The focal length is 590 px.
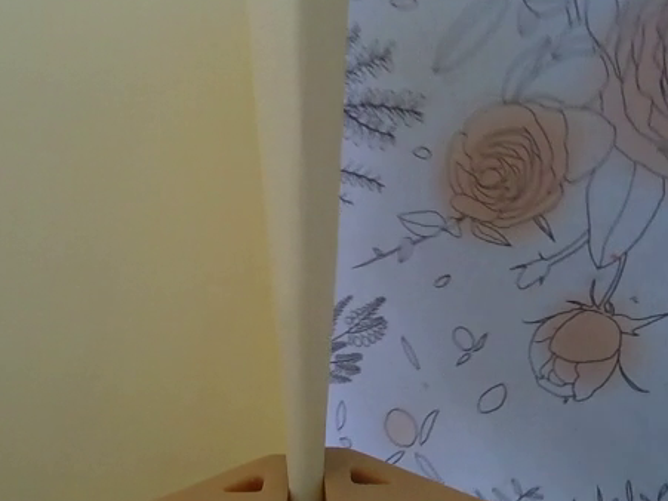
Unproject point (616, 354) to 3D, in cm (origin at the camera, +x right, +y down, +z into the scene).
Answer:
(5.2, 1.9, 11.1)

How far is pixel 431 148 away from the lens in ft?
0.447

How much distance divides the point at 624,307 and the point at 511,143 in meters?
0.039

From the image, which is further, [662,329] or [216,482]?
[662,329]

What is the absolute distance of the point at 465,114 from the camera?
13.0 cm

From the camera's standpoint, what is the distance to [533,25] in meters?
0.121

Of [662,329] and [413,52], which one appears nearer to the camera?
[662,329]

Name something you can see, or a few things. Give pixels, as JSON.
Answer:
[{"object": "paper plane", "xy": [51, 233]}]

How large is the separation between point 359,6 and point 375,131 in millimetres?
33

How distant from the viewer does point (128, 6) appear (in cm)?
10.6

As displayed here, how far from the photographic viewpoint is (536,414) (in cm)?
12.0

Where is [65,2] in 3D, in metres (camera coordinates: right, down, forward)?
(-0.050, -0.047, 0.107)

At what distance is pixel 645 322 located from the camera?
0.107 metres

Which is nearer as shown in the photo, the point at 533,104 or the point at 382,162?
the point at 533,104

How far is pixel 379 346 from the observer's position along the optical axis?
0.146m

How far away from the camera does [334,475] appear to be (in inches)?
3.16

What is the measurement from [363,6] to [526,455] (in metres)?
0.112

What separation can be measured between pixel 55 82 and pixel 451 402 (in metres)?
0.106
